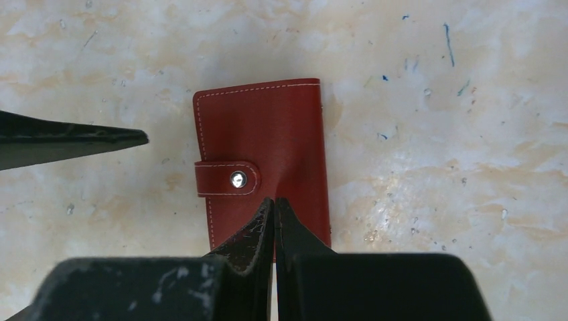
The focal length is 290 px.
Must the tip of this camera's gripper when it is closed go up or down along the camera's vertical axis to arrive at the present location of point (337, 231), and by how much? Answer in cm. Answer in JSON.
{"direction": "down", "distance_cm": 2.4}

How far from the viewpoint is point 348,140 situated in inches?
6.95

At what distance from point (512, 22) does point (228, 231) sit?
201 millimetres

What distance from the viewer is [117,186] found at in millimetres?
202

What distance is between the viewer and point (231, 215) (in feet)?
0.576

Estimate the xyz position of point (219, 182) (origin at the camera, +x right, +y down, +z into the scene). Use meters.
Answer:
(-0.038, 0.012, 0.171)

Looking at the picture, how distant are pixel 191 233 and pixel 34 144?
11.4 cm

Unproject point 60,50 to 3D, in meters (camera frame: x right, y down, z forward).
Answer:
(-0.154, -0.077, 0.196)

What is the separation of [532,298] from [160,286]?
22.6cm

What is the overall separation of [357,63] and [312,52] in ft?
0.090

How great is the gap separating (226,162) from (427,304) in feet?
0.484

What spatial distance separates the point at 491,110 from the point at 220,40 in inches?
6.55

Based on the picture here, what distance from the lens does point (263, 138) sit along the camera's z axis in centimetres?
16.5

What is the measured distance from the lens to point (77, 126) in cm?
11.5

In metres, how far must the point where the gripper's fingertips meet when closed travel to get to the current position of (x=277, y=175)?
0.021

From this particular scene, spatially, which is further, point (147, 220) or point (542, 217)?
point (147, 220)

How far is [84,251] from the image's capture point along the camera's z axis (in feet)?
0.697

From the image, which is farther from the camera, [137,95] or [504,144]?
[137,95]

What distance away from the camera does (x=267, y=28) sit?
0.176m

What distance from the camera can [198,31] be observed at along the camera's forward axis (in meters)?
0.182

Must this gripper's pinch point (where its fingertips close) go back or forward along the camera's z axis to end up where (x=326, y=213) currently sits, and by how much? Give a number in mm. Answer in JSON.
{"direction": "forward", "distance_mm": 21}

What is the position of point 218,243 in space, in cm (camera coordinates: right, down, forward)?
(-4.2, 5.1, 18.3)

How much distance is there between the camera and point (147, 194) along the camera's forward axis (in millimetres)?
200

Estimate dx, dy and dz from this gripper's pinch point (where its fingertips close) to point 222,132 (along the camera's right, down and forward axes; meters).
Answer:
(-0.032, -0.038, 0.020)
